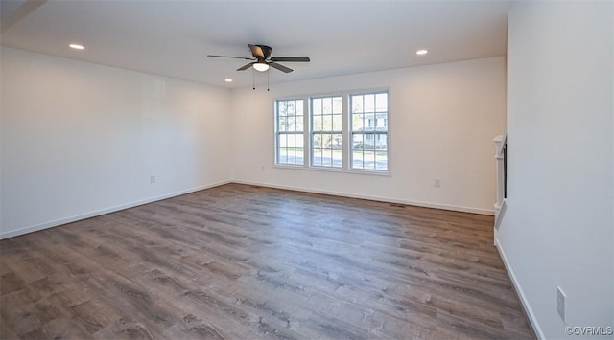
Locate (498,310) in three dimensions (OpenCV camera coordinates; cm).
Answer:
(138, 102, 202)

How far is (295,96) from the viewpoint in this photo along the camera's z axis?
20.2 ft

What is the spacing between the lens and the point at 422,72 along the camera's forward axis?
15.7 ft

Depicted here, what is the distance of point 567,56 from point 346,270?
2191 mm

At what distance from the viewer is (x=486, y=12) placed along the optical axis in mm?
2734

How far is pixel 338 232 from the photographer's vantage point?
12.2 ft

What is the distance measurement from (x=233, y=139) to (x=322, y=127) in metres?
2.57

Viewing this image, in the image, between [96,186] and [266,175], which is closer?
[96,186]

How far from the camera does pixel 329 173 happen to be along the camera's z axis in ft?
19.5

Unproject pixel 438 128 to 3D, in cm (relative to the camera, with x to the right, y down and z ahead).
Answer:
(223, -70, 473)

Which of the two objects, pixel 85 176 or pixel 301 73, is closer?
pixel 85 176

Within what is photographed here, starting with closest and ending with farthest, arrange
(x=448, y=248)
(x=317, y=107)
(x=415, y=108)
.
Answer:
(x=448, y=248)
(x=415, y=108)
(x=317, y=107)

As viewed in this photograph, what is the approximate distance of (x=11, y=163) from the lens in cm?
365

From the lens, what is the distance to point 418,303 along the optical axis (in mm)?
2131

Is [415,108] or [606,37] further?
[415,108]

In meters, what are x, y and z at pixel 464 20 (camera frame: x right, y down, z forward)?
(1.65, -1.56, 2.92)

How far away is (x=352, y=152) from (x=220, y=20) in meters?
3.54

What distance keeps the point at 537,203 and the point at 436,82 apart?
3.38 meters

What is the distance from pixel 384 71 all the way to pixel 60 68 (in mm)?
5109

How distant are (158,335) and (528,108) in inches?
119

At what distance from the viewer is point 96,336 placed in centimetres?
180

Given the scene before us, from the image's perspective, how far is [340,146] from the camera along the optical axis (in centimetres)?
582

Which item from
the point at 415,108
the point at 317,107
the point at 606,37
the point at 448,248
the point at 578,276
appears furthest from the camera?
the point at 317,107
